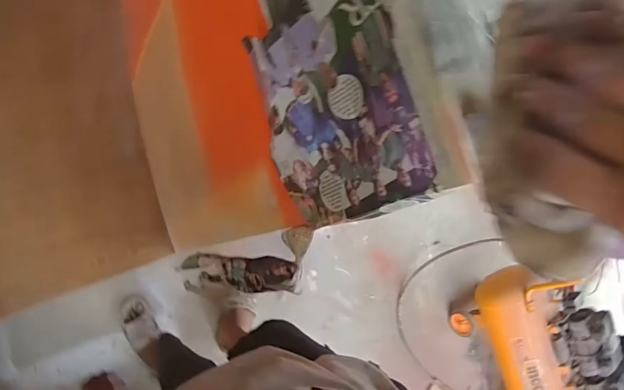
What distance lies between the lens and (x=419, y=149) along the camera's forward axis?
32.1 cm

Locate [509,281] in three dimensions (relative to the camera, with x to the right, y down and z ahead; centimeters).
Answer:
(76.1, 35.9, 153.7)

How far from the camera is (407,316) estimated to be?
65.94 inches

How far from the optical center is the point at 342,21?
1.132 ft

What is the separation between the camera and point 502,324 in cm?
157.1

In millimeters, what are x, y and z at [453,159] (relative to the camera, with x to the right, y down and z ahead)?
(103, -26, 299)

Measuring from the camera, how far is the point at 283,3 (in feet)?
1.256

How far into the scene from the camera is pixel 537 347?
1460 millimetres

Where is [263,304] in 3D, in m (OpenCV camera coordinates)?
(-0.172, 0.355, 1.378)

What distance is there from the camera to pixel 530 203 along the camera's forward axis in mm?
188

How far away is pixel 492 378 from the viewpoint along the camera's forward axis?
1852 mm

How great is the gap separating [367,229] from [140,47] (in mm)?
1044

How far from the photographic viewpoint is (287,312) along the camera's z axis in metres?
1.393
